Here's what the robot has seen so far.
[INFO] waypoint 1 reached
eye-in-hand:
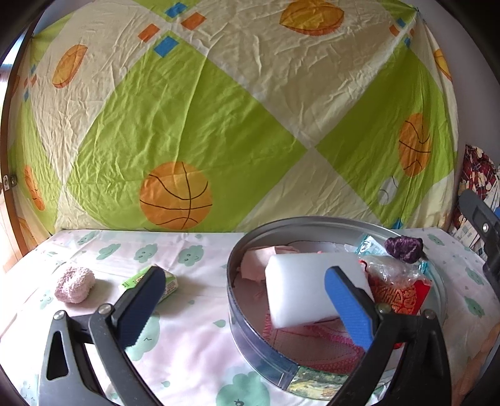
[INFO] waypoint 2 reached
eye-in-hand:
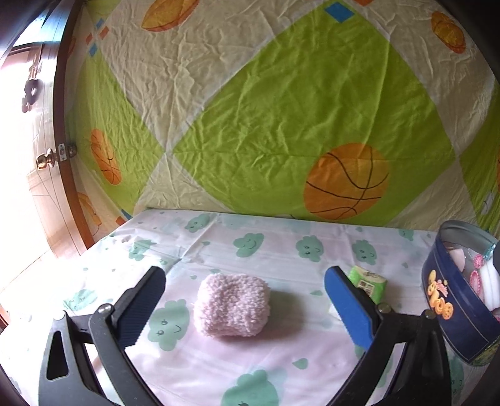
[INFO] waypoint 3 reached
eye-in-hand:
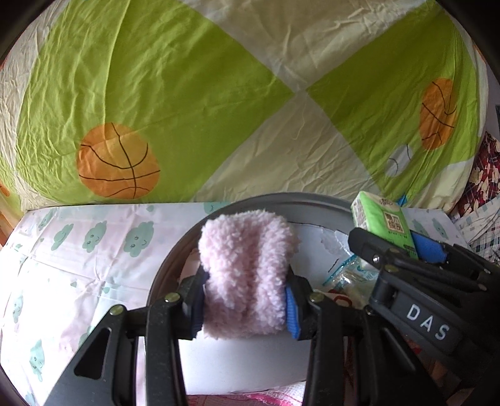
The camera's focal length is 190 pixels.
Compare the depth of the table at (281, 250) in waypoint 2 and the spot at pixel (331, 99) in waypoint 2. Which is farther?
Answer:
table at (281, 250) in waypoint 2
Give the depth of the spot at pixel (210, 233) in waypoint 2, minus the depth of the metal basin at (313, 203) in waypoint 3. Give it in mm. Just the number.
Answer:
115
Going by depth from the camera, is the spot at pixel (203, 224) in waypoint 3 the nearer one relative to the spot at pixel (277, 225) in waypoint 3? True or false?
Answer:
false
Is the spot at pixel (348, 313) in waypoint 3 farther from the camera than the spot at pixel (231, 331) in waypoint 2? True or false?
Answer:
false
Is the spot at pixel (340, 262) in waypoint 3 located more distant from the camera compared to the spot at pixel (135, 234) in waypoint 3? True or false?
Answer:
false
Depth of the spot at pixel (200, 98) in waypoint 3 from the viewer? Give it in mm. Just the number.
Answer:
175
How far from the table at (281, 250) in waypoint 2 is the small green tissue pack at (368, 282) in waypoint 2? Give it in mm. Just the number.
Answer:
141
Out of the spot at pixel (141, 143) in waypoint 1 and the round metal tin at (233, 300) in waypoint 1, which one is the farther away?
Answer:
spot at pixel (141, 143) in waypoint 1
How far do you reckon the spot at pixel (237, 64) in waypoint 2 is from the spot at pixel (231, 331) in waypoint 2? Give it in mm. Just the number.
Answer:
336
